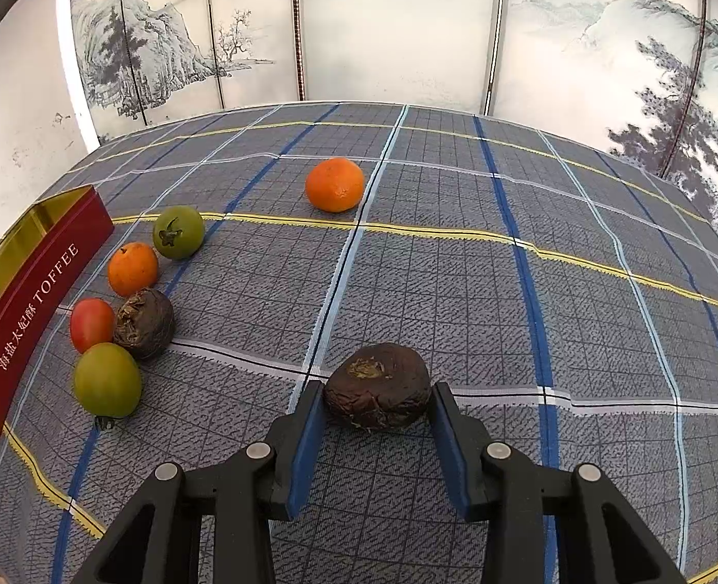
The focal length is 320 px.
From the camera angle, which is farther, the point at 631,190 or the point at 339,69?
the point at 339,69

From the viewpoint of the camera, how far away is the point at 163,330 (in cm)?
13.8

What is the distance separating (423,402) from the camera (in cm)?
10.1

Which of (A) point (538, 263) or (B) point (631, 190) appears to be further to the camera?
(B) point (631, 190)

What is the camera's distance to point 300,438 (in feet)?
0.267

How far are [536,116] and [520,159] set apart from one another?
1.585 feet

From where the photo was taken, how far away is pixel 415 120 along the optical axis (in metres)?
0.371

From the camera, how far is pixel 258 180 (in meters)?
0.260

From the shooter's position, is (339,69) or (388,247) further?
(339,69)

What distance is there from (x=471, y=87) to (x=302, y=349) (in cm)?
78.1

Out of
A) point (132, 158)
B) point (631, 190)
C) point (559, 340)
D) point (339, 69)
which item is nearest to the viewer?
point (559, 340)

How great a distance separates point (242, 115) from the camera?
1.437ft

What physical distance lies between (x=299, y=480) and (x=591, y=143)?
2.803ft

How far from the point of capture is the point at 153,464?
4.04 inches

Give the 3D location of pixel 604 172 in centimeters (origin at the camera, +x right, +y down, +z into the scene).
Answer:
(32.2, -16.7, 30.7)

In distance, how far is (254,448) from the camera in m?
0.075

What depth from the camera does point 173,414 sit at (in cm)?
11.9

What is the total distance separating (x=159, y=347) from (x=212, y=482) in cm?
9.8

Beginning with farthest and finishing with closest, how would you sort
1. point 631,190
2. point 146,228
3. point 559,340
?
1. point 631,190
2. point 146,228
3. point 559,340

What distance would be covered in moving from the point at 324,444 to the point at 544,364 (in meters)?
0.106

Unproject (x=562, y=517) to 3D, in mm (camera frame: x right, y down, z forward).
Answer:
(51, 57, 53)

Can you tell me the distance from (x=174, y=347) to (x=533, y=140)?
1.489 feet

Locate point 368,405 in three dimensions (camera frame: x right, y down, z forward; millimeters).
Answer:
(3, 37, 100)
